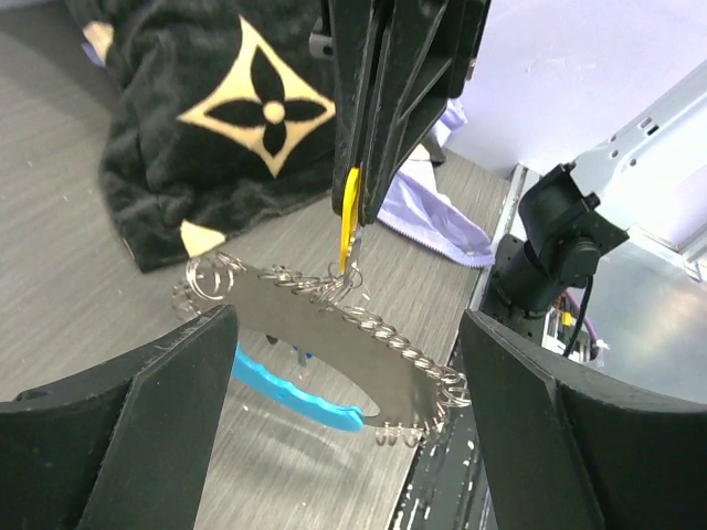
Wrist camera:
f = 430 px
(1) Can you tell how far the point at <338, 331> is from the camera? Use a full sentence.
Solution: The point at <338, 331> has a depth from the camera of 21.6 cm.
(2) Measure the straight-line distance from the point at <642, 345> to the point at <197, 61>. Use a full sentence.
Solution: The estimated distance from the point at <197, 61> to the point at <642, 345> is 56.0 cm.
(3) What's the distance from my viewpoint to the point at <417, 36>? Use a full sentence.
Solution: From the viewpoint of this photo, the point at <417, 36> is 14.6 cm away.
